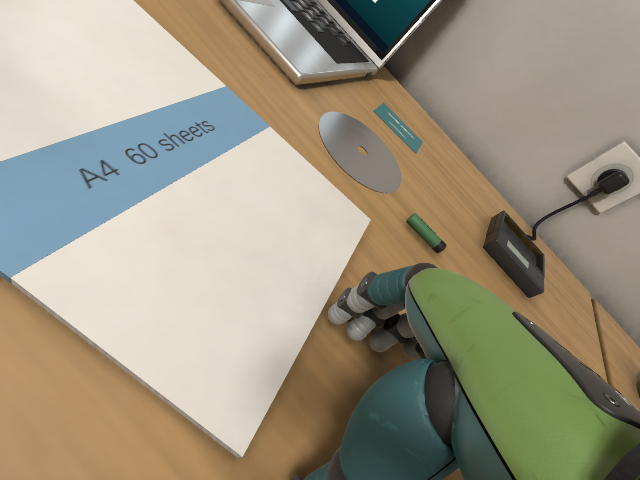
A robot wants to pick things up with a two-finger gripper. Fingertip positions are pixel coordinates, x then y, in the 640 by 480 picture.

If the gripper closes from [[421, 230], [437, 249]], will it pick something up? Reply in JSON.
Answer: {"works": false, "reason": "too_narrow"}

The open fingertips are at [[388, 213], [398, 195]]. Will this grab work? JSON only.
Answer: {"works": false, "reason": "misses"}

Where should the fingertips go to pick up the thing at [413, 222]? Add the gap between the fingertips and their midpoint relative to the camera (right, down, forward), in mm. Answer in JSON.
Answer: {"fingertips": [[403, 213], [445, 256]], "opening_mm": 65, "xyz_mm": [110, -5, 340]}

